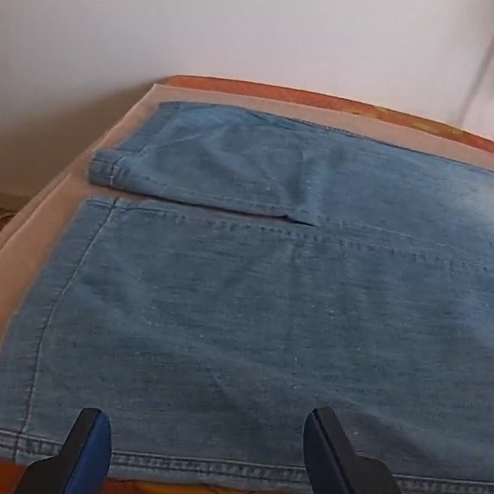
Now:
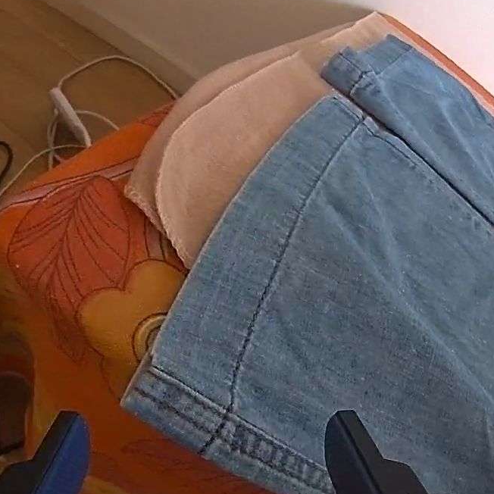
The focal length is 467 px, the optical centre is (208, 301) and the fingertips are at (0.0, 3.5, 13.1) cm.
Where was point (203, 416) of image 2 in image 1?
[4, 440]
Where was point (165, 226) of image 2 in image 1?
out of view
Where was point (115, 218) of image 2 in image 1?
out of view
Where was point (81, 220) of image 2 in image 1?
out of view
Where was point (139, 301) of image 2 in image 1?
out of view
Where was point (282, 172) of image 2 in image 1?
[46, 279]
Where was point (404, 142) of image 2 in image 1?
[157, 199]
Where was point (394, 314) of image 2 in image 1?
[120, 336]
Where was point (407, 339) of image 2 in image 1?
[133, 348]
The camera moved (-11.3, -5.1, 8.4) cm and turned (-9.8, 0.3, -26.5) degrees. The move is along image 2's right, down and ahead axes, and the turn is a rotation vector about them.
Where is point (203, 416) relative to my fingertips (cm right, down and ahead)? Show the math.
Same point in image 1: (4, 440)
Lens distortion: too large to triangulate
Depth ~ 13.3 cm
Right of the camera = (x - centre x) * depth / focal length = (203 - 208) * 13.3 / 467 = -0.1 cm
Down from the camera = (y - centre y) * depth / focal length = (416 - 301) * 13.3 / 467 = 3.3 cm
Offset = (right, down, depth) - fingertips = (-0.1, 3.3, 13.3) - (0.0, 3.5, 13.1) = (-0.1, -0.2, 0.2) cm
Would closing now pinch that exact spot? yes
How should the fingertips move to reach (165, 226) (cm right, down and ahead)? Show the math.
Same point in image 1: out of view, so can't triangulate
Depth ~ 16.4 cm
Right of the camera = (x - centre x) * depth / focal length = (165 - 208) * 16.4 / 467 = -1.5 cm
Down from the camera = (y - centre y) * depth / focal length = (226 - 301) * 16.4 / 467 = -2.6 cm
Offset = (right, down, depth) - fingertips = (-1.5, -2.6, 16.4) - (0.0, 3.5, 13.1) = (-1.5, -6.1, 3.3) cm
Would closing now pinch that exact spot? no
